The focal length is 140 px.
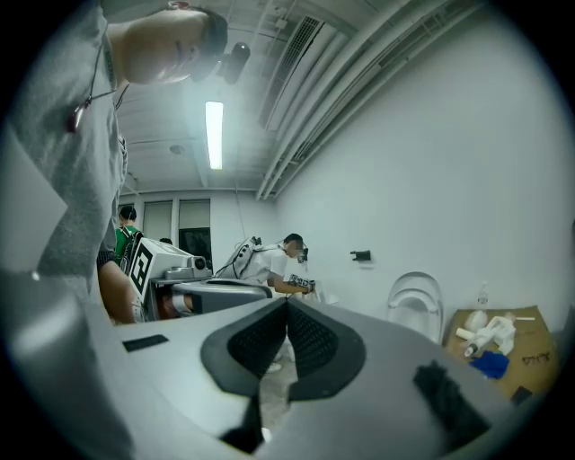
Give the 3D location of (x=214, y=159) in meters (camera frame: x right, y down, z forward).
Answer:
(-1.030, -0.989, 1.611)

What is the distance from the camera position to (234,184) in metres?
2.717

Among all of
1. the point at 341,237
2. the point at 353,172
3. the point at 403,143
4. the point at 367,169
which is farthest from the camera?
the point at 341,237

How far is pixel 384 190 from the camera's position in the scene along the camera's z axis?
95.2 cm

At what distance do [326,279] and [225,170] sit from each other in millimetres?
2501

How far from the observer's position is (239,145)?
5.864 ft

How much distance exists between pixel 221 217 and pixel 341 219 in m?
2.342

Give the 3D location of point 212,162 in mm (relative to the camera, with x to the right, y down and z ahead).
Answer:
(-1083, -977, 1657)

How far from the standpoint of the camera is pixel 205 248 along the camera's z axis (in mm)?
2453

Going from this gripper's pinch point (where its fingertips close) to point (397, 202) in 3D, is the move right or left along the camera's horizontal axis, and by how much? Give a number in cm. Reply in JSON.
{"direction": "right", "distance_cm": 84.4}

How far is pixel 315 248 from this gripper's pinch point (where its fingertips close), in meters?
1.799

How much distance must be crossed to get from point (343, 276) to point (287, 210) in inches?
64.84

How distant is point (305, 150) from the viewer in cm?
178.2

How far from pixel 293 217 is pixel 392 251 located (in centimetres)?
170.0

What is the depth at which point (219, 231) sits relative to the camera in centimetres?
258.5

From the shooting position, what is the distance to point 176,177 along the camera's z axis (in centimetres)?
207.8

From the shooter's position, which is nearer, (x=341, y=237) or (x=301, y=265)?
(x=341, y=237)

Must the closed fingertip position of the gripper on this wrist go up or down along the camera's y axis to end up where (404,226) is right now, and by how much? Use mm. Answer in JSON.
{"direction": "up", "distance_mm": 82}

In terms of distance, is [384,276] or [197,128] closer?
[384,276]

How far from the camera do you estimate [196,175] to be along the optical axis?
2190mm

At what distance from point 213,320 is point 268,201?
316.5 centimetres

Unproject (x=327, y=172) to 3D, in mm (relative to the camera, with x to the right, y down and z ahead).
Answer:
(477, -712, 1557)

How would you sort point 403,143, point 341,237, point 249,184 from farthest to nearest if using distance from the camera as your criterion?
point 249,184 → point 341,237 → point 403,143

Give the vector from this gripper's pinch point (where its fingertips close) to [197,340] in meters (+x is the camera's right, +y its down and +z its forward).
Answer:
(-0.034, -0.004, -0.063)

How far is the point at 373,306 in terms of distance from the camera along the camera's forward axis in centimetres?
104.5

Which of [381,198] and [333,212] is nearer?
[381,198]

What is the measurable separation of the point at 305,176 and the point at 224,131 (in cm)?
132.8
